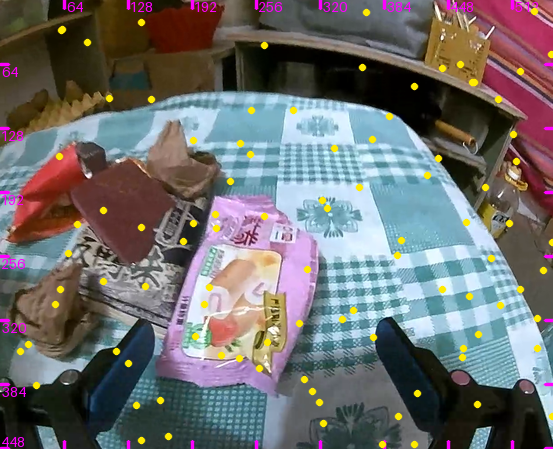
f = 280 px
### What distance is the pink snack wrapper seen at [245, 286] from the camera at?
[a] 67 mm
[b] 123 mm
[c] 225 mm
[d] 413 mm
b

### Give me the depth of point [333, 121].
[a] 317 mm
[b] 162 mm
a

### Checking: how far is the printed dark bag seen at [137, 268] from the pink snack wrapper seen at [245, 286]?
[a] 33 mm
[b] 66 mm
b

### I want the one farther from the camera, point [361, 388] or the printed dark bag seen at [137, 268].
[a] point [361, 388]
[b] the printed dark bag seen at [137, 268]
b

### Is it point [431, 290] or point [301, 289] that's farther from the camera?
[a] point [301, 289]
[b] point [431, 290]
b

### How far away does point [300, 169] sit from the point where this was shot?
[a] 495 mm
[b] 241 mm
b

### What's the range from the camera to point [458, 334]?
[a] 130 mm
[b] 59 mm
a

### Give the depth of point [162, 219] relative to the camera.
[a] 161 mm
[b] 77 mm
a

